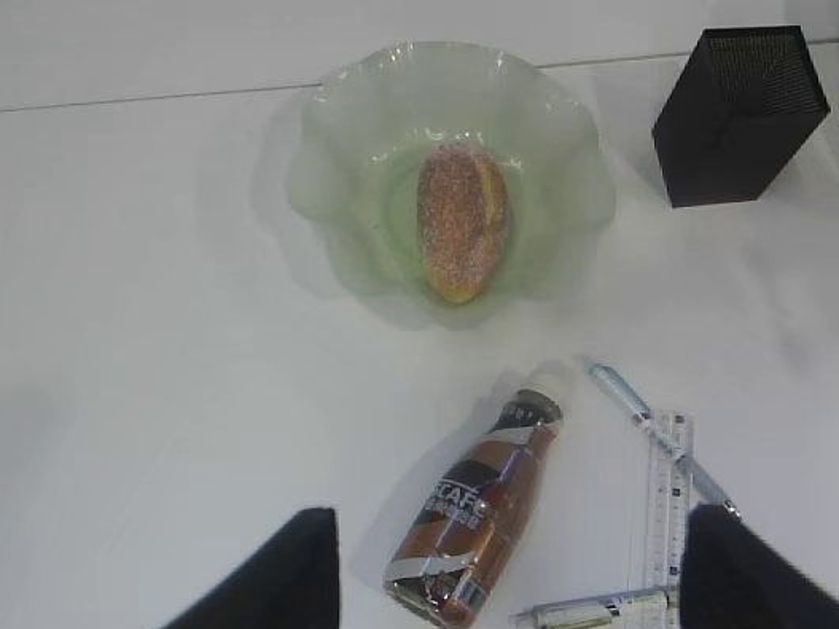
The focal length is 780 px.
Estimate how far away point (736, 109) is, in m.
0.507
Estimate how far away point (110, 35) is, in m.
0.592
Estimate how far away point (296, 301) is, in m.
0.536
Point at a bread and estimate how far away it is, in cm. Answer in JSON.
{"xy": [460, 187], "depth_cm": 50.8}
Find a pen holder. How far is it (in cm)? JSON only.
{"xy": [747, 102], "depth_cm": 51.1}
